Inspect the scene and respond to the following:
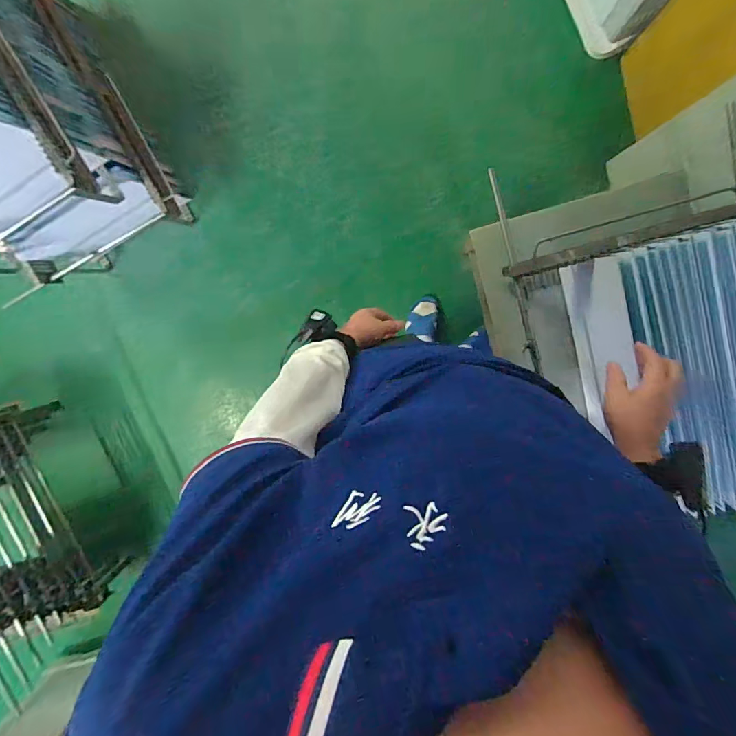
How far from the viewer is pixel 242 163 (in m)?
1.43

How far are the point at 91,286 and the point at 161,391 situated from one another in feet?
1.38

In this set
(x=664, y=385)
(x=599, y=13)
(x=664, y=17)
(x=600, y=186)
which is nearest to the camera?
(x=664, y=385)

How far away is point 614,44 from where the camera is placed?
1104 millimetres

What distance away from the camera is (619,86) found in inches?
46.85

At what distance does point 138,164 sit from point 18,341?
765 millimetres

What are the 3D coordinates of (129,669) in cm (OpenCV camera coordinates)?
(-9.4, 12.1, 18.5)

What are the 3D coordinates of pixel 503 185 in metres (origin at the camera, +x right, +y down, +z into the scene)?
(0.536, -0.717, 1.555)

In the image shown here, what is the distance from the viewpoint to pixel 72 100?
3.633 ft

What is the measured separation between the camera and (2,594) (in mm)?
1358

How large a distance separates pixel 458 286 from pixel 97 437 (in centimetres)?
139.1

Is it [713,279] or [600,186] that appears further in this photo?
[600,186]

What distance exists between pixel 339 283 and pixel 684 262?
1.19 metres

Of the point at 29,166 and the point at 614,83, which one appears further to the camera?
the point at 614,83

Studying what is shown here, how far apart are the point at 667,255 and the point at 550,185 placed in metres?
1.10

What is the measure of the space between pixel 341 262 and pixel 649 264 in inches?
45.39

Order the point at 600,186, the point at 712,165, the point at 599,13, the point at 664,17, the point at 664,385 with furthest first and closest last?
the point at 600,186, the point at 599,13, the point at 664,17, the point at 712,165, the point at 664,385

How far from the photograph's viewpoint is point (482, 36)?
1445 millimetres

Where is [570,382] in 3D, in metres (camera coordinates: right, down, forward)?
(0.459, 0.031, 0.894)

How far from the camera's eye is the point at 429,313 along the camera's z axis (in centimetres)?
134.9

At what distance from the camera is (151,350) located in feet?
5.21

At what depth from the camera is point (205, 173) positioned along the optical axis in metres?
1.43

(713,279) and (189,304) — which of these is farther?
(189,304)
